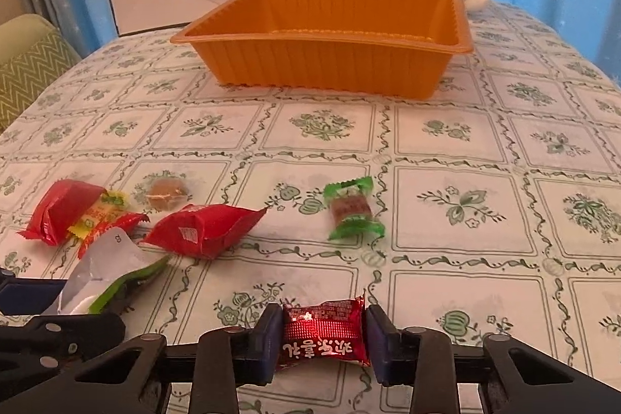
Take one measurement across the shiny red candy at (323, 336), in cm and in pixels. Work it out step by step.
Actual size: about 2.1 cm
Edges: (323, 302), (324, 357)
Size in pixels = sqrt((324 - 323)^2 + (357 - 302)^2) = 55 px
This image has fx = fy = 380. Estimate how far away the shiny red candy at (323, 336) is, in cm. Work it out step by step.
Depth = focal length * actual size / size in pixels = 380 * 2.1 / 55 = 14.5 cm
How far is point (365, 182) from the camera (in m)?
0.223
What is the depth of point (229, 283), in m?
0.196
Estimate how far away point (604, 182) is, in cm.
23.2
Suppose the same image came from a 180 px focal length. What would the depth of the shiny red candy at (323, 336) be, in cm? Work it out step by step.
Depth = focal length * actual size / size in pixels = 180 * 2.1 / 55 = 6.9 cm
